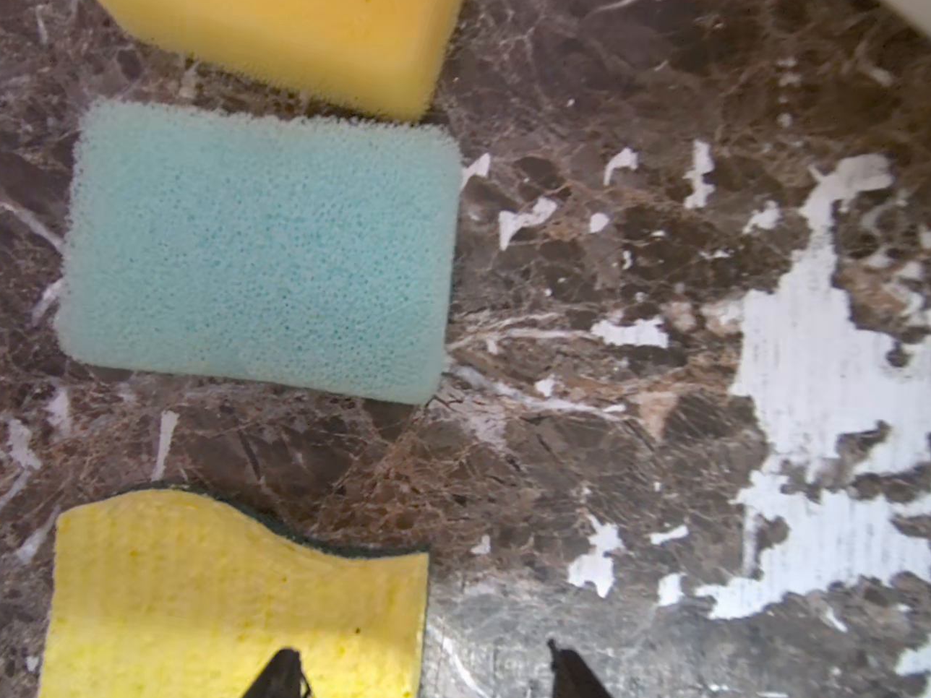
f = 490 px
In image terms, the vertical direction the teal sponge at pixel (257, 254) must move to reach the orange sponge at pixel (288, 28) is up.
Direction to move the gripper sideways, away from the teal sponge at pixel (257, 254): right.
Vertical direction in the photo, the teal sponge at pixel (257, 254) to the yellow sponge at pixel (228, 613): down.
